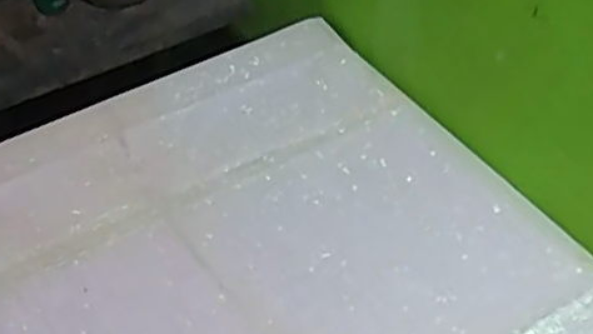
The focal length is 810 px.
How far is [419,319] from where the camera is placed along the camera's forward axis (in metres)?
0.686

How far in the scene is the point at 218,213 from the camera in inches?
29.51

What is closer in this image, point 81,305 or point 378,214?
point 81,305

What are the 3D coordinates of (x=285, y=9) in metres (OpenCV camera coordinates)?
(-0.015, -0.187, 0.977)

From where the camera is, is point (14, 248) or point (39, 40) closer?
point (14, 248)

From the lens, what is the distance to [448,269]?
0.723 m

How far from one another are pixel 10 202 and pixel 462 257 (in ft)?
1.371

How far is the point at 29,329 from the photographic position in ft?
2.166

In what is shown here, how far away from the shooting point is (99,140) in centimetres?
80.6

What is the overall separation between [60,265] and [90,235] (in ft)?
0.132

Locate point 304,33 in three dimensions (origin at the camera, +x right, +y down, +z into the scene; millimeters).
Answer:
(7, -151, 935)

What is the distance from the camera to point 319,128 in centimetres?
82.9

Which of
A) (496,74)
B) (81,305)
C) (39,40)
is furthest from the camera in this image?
(39,40)

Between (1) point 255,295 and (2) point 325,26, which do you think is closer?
(1) point 255,295

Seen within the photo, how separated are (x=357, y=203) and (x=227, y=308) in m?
0.165

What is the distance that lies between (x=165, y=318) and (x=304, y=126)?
25.9 centimetres

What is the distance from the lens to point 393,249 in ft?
2.419

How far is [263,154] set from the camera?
80.7cm

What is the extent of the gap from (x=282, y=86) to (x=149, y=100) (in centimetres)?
14.1

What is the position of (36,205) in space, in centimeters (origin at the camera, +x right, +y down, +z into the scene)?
(-24.6, 3.7, 73.8)

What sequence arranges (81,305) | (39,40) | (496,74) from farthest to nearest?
(39,40) → (496,74) → (81,305)

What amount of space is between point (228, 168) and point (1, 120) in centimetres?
28.8

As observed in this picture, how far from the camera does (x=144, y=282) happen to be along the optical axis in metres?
0.697
